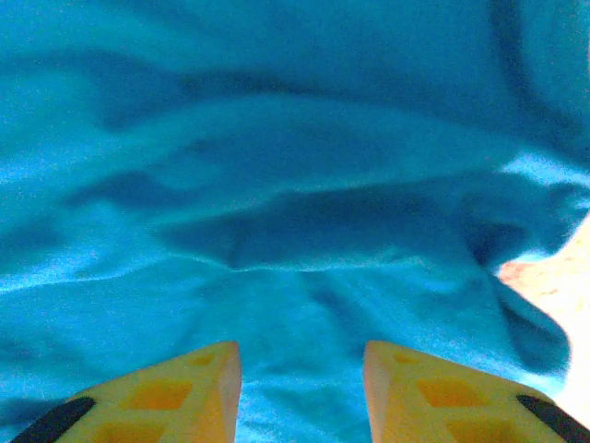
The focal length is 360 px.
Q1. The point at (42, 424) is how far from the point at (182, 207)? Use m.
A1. 0.084 metres

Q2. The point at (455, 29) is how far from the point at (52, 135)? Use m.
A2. 0.140 metres

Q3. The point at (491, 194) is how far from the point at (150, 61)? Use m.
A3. 0.125 metres

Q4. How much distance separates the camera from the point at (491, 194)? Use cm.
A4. 12.6 centimetres

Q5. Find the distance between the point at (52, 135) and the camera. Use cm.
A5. 12.5 centimetres

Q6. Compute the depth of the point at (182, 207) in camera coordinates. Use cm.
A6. 13.2 centimetres

